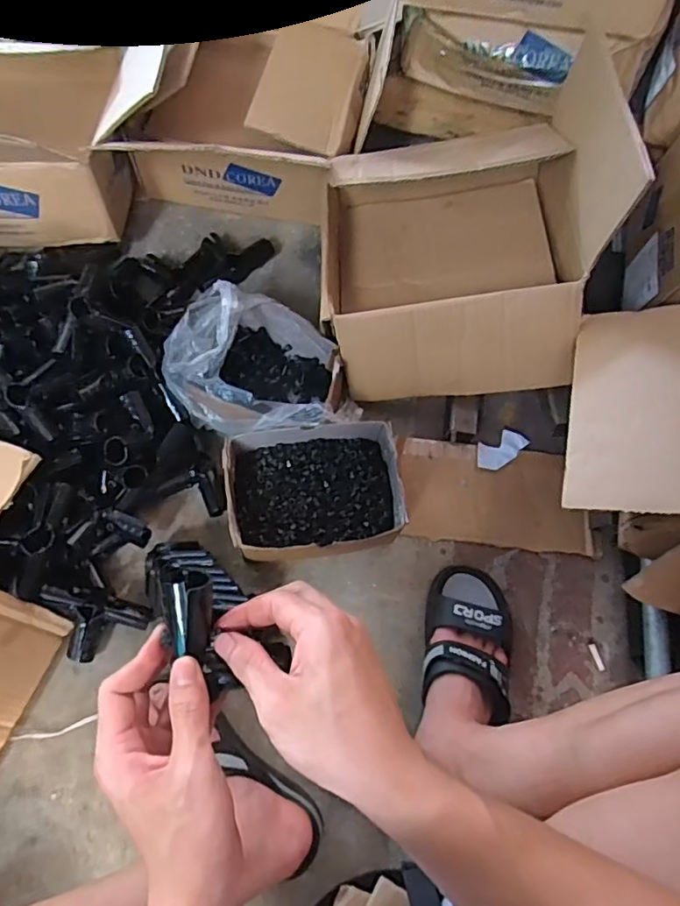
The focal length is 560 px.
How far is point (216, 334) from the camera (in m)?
0.680
